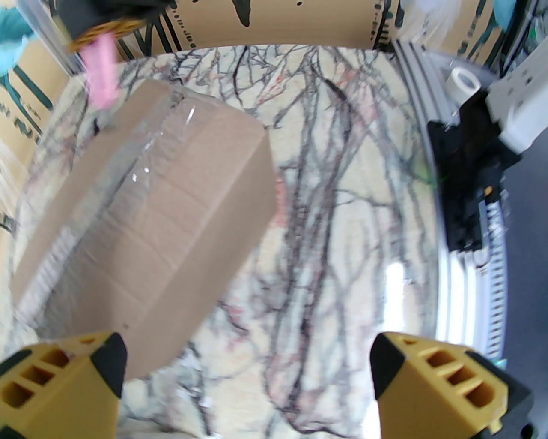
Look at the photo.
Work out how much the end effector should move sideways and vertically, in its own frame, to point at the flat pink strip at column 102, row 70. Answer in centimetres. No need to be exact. Move the gripper 10 cm to the left and 10 cm up.
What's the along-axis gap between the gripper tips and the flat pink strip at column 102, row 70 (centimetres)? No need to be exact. 14 cm along the approach axis.
